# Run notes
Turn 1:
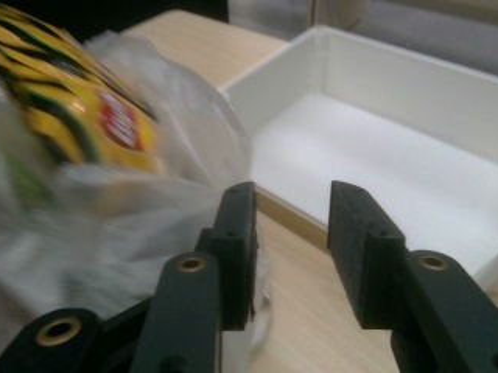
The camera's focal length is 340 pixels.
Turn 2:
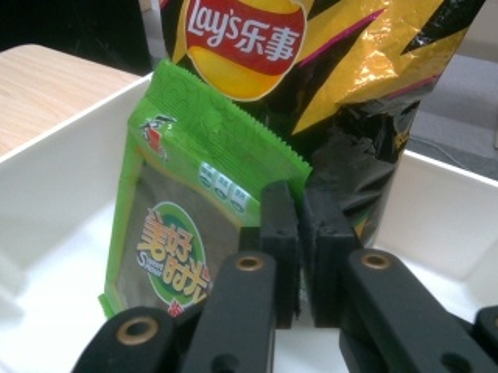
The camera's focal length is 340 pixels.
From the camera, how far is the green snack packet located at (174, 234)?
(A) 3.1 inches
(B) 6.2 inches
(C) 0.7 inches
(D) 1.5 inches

B

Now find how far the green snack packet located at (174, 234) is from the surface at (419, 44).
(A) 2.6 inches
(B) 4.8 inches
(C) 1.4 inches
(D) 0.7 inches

B

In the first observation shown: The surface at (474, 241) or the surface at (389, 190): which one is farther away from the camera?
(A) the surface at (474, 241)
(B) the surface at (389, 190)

B

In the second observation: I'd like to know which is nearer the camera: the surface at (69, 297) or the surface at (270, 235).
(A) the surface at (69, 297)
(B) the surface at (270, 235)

B

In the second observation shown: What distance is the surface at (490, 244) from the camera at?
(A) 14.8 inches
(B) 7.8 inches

B

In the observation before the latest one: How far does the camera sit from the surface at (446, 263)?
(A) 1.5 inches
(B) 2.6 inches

B

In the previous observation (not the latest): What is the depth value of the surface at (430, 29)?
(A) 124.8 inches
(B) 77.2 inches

B

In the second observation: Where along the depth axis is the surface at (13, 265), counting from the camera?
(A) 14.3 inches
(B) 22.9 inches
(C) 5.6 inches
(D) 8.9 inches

D

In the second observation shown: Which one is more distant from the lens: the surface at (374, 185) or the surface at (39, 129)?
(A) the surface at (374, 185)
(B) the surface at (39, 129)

B

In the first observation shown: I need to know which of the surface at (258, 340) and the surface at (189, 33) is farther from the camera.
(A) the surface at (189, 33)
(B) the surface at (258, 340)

A

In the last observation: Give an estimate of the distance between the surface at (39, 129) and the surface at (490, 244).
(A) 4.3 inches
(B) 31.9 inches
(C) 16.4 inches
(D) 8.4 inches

C

